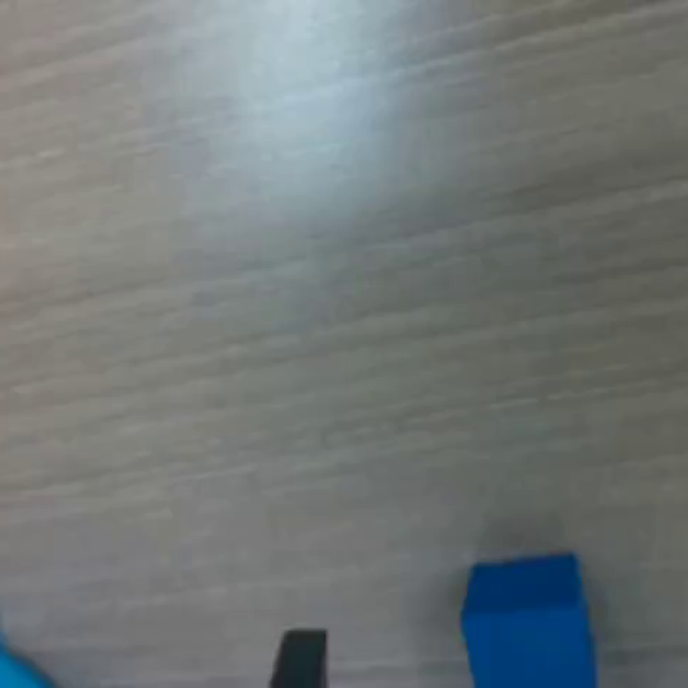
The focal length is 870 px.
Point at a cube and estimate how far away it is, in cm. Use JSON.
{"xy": [528, 634], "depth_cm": 18.5}
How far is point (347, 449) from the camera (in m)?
0.215
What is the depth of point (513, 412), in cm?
20.5
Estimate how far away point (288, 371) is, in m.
0.214
